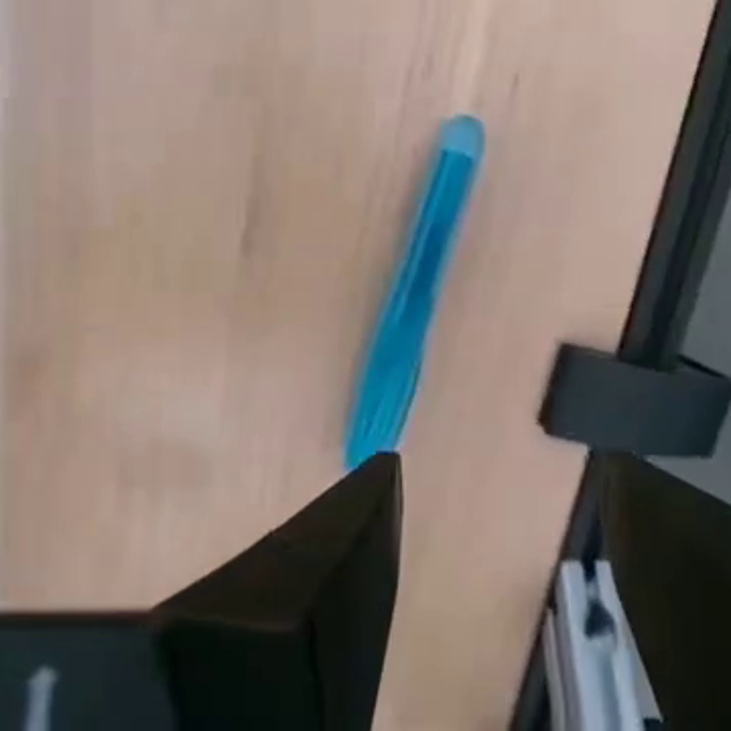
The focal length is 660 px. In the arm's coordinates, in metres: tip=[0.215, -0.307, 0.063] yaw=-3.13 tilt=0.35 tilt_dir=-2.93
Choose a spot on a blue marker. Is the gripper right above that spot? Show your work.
Blue marker: pixel (392, 366)
Spot straight below the gripper: (402, 382)
Offset right in the image ≈ -0.002 m
Offset up in the image ≈ 0.004 m
Image right, in the arm's axes = (cos(yaw), sin(yaw)) = (cos(-3.13), sin(-3.13)) = (-1.000, -0.012)
Image up, in the arm's axes = (-sin(yaw), cos(yaw)) = (0.012, -1.000)
Move = offset right × image right + offset up × image up = -0.002 × (-1.000, -0.012) + 0.004 × (0.012, -1.000) = (0.002, -0.004) m
New position = tip + move = (0.215, -0.307) + (0.002, -0.004) = (0.217, -0.311) m
Length of the move = √(0.002² + (-0.004)²) = 0.004 m
Lined up (within 0.02 m)? 0.004 < 0.02, so yes
